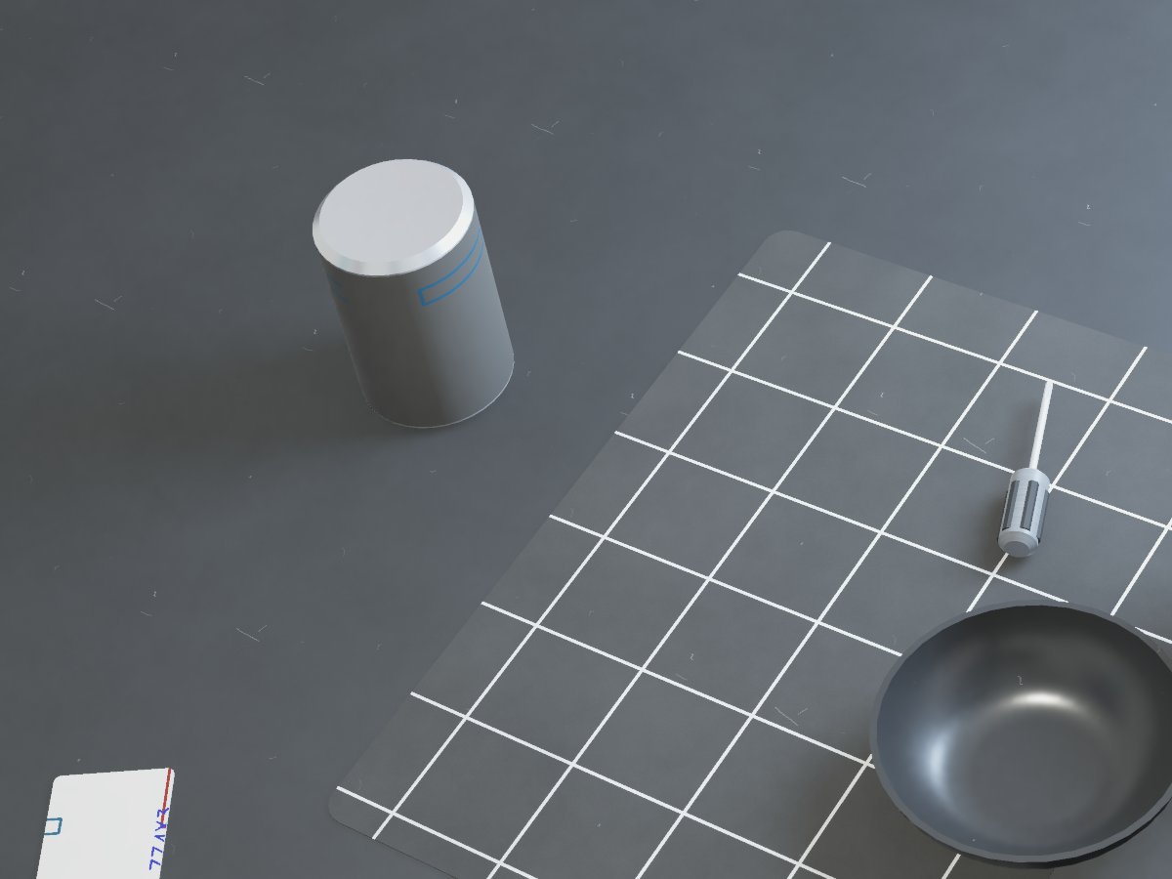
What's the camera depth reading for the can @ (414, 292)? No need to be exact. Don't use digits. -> one hundred thirty-eight centimetres
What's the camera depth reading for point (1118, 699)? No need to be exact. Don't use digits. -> one hundred twenty-seven centimetres
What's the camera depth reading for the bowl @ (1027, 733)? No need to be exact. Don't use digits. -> one hundred twenty-seven centimetres
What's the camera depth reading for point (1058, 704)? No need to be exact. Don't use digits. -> one hundred twenty-eight centimetres
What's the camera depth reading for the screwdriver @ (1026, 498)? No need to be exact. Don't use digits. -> one hundred thirty-four centimetres
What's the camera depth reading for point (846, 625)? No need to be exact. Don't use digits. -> one hundred thirty-three centimetres
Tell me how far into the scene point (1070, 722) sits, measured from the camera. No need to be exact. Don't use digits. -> one hundred twenty-seven centimetres
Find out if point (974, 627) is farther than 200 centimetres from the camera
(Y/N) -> N
